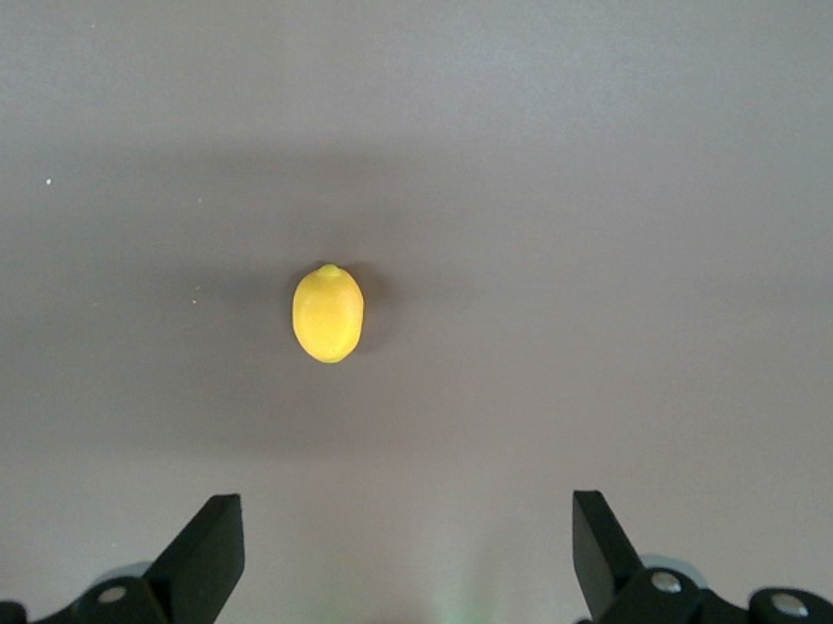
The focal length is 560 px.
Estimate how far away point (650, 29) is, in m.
0.458
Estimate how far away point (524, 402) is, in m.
0.570
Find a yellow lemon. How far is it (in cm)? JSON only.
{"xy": [327, 299], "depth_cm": 47.6}
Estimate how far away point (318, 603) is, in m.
0.651
